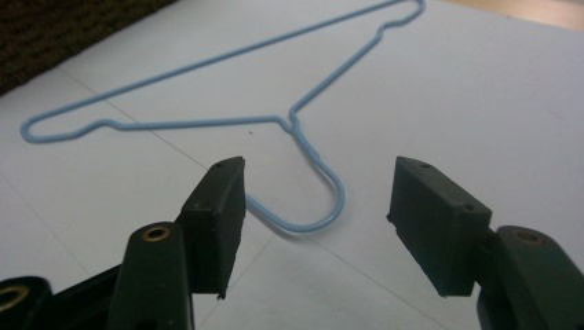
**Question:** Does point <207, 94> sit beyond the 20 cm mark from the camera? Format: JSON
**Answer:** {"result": true}

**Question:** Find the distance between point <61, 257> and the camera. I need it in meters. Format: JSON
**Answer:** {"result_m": 0.18}

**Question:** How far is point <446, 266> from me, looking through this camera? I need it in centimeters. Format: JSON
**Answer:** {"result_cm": 7}

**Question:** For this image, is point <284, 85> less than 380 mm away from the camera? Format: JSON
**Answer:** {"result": true}

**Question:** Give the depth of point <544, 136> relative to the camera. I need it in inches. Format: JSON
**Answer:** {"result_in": 8}

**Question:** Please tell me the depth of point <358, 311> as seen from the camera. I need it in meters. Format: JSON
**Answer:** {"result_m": 0.15}

